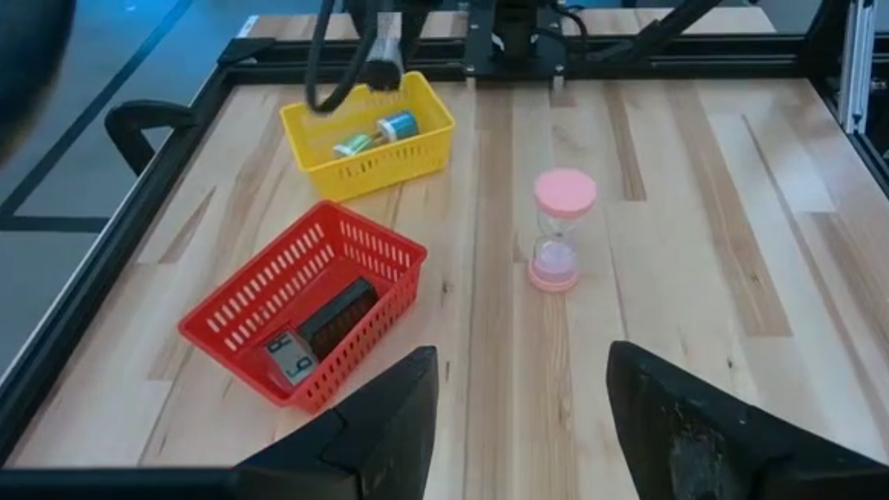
The distance from the fingertips to the red basket at 334,247 is 36.2 centimeters.
The range from the camera to the yellow basket at 348,177 is 47.0 centimeters.
The pink hourglass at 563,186 is located 26.7 centimeters from the end effector's fingertips.
Relative to my fingers, the yellow basket at 348,177 is on my left.
